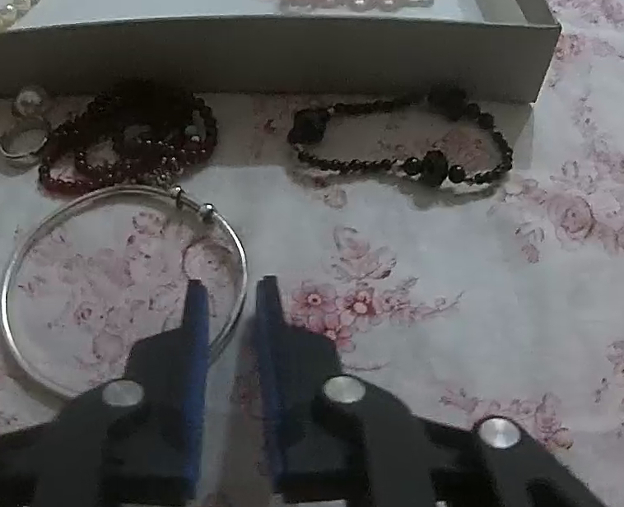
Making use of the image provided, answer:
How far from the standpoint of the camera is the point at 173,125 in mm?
158

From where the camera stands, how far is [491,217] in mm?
149

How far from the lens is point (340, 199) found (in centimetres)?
15.2

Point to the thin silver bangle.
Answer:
(37,344)

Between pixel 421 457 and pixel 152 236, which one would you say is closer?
pixel 421 457

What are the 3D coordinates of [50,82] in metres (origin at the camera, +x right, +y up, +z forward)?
(-0.098, 0.063, 0.165)

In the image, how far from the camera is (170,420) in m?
0.077

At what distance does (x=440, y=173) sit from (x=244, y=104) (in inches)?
2.83

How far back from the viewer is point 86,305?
5.15 inches

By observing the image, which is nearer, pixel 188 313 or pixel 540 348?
pixel 188 313

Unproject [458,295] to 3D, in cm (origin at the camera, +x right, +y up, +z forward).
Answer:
(4.0, -1.2, 13.6)

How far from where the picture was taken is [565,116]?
172 mm

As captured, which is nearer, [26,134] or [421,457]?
[421,457]

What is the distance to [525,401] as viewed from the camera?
0.395 ft

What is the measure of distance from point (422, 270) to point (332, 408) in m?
0.069

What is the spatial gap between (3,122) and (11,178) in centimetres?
3.2

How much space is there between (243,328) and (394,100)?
97mm

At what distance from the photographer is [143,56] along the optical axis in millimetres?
155
